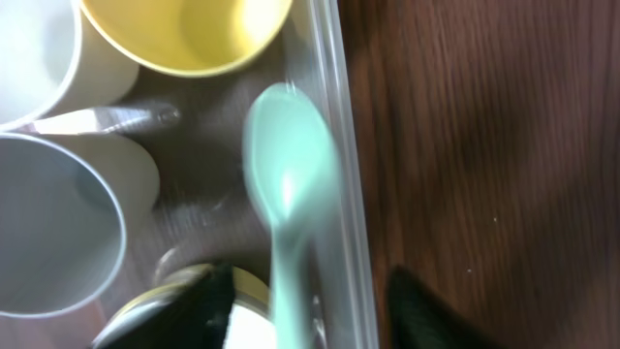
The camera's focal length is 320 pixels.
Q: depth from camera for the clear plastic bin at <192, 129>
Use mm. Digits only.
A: 203
